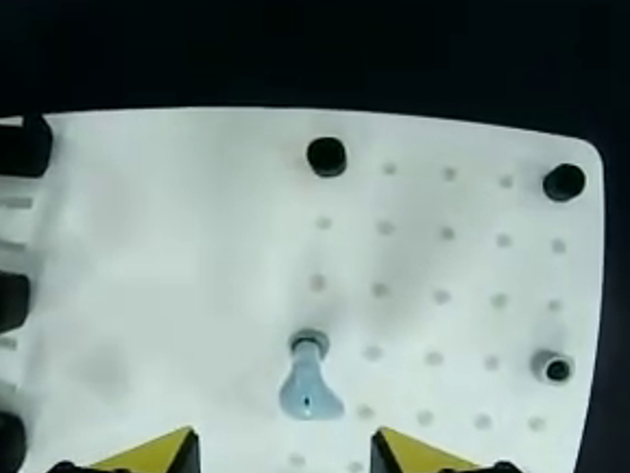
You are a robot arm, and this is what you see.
(1) The light blue earbud at (306, 389) from the point at (491, 99), distance, in mm? Leave out the unit.
Solution: 121
(2) Given the point at (66, 319) and the light blue earbud at (306, 389), return the one farther from the camera.
Solution: point at (66, 319)
(3) Can you tell how far the point at (524, 57) is from the camera, in mm? Leave out the unit.
Solution: 158
(4) What's the camera's distance to the point at (491, 99), in mm? Leave out the unit.
Solution: 157
